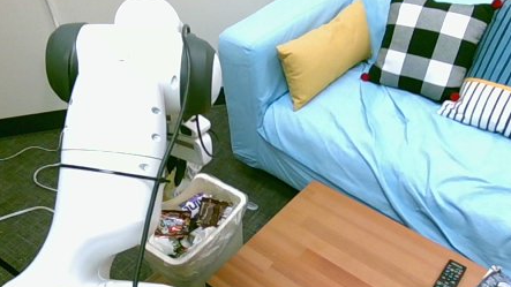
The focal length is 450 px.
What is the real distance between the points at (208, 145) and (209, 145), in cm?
0.5
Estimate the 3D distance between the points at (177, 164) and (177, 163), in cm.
0.4
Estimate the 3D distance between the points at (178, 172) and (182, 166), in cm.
2.0
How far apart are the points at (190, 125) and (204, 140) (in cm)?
4.9
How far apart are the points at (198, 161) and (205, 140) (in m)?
0.058
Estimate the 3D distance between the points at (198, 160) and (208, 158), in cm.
2.4
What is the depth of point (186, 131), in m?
1.058
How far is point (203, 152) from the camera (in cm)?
108.5
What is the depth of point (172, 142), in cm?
111.8
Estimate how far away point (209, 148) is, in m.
1.102
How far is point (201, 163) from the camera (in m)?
1.103
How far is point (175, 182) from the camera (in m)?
1.195
